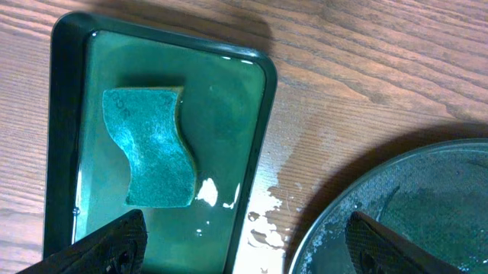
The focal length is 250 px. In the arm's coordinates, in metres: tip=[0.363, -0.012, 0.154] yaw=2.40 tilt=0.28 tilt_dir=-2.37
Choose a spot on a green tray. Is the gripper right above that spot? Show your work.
Green tray: at (255, 144)
Spot straight below the gripper: (242, 141)
Gap right in the image: about 0.013 m
Gap up in the image: about -0.001 m
Image right, in the arm's axes = (cos(yaw), sin(yaw)) = (cos(2.40), sin(2.40)) = (-0.737, 0.675)
Image up, in the arm's axes = (-sin(yaw), cos(yaw)) = (-0.675, -0.737)
Move = gap right * image right + gap up * image up = 0.013 * (-0.737, 0.675) + (-0.001) * (-0.675, -0.737) = (-0.009, 0.010) m
Target = tip + move = (0.363, -0.012) + (-0.009, 0.010) = (0.354, -0.002) m
Length of the move = sqrt((-0.009)^2 + 0.010^2) = 0.013 m
Lined up (within 0.02 m)? 0.013 < 0.02, so yes
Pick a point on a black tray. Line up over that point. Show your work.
Black tray: at (412, 199)
Spot straight below the gripper: (242, 141)
Gap right in the image: about 0.182 m
Gap up in the image: about -0.061 m
Image right, in the arm's axes = (cos(yaw), sin(yaw)) = (cos(2.40), sin(2.40)) = (-0.737, 0.675)
Image up, in the arm's axes = (-sin(yaw), cos(yaw)) = (-0.675, -0.737)
Move = gap right * image right + gap up * image up = 0.182 * (-0.737, 0.675) + (-0.061) * (-0.675, -0.737) = (-0.093, 0.168) m
Target = tip + move = (0.363, -0.012) + (-0.093, 0.168) = (0.270, 0.156) m
Length of the move = sqrt((-0.093)^2 + 0.168^2) = 0.192 m
Lined up already (within 0.02 m)? 0.192 >= 0.02, so no
